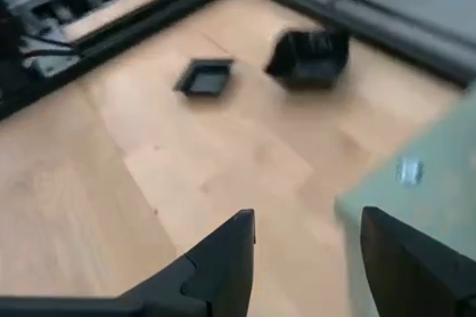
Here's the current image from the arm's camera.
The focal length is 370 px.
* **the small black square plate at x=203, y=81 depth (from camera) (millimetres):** 446
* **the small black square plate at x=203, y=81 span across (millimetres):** 58
